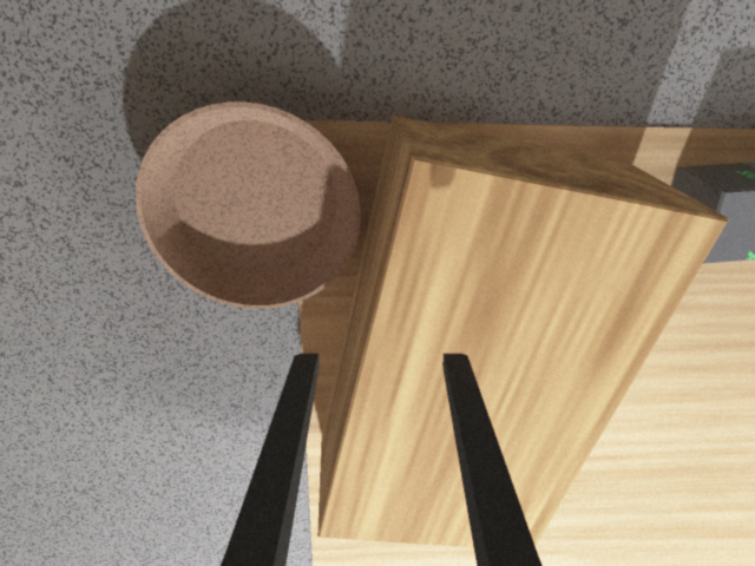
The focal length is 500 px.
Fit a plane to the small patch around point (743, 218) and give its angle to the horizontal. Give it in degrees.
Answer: 0
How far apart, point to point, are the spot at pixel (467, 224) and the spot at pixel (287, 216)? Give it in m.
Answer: 0.074
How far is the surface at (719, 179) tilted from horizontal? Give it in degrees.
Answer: 90
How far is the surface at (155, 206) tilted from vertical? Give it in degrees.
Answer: 25
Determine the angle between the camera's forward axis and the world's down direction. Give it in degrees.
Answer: 30
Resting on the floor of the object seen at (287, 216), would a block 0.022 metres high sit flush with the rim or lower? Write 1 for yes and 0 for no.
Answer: 0
